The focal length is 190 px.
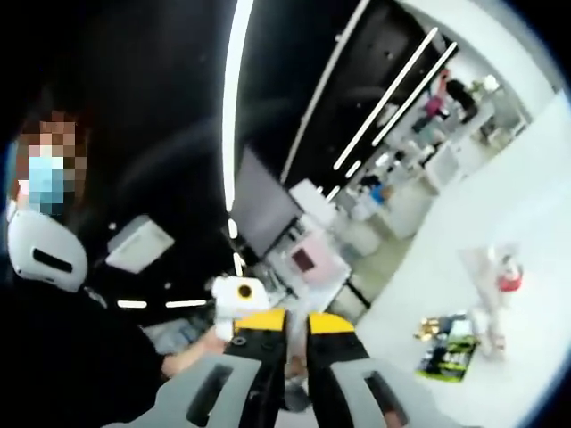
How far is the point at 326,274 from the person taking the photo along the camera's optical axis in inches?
32.70

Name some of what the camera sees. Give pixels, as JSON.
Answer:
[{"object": "tabletop", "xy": [526, 241]}]

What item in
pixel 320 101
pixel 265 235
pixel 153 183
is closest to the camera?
pixel 265 235

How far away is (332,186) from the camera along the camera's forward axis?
17.938 ft

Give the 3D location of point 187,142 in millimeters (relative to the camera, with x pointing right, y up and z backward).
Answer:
(-1318, 982, -1861)

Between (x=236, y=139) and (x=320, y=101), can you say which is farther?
(x=320, y=101)

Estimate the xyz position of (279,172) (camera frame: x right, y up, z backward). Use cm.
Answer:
(-38.7, 114.8, -416.5)

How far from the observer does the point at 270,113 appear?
2.51 m

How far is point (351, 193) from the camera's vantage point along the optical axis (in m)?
4.83

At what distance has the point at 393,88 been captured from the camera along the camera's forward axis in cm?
328.6

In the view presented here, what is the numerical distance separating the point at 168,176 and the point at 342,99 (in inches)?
129.66

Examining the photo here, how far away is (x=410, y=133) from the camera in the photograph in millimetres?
3829

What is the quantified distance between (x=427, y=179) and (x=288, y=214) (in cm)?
220.7

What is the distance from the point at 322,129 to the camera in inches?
141.30

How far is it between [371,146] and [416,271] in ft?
16.31

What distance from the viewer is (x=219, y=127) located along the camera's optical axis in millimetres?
2040

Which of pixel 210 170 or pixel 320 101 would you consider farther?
pixel 320 101

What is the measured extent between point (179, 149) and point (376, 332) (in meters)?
2.47
